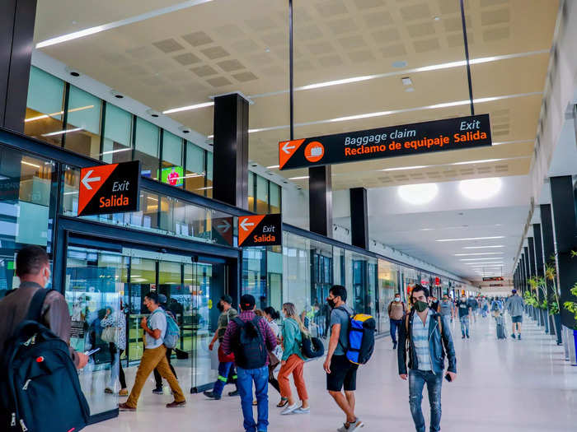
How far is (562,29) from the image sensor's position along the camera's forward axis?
7.05 m

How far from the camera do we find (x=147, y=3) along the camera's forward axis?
6.77 m

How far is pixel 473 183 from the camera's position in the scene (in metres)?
16.5

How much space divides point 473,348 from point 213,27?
11006 mm

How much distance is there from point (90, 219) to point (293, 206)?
12270mm

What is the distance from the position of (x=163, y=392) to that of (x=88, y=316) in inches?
103

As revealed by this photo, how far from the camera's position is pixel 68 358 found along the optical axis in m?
2.14

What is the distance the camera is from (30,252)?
96.2 inches

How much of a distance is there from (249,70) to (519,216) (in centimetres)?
1364

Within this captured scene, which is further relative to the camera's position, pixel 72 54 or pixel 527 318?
pixel 527 318

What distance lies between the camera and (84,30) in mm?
7453

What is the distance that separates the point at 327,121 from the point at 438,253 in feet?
77.1

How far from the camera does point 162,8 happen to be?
22.6 feet

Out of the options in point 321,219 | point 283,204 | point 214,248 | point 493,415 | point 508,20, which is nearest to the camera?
point 493,415

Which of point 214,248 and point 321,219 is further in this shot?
point 321,219

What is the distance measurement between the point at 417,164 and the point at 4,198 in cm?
1191

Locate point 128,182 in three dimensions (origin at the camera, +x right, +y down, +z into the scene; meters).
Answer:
(-1.77, -0.37, 5.41)

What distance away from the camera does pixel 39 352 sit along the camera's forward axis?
6.74ft

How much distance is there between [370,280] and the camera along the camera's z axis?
59.2 feet

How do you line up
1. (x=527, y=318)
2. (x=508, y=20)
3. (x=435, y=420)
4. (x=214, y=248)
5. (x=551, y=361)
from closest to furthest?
(x=435, y=420), (x=508, y=20), (x=214, y=248), (x=551, y=361), (x=527, y=318)

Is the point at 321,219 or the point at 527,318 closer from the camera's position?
the point at 321,219

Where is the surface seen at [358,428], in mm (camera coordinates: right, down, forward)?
(779, 2379, 5477)

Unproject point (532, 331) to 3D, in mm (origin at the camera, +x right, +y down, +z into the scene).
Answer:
(9866, 4658, 19766)
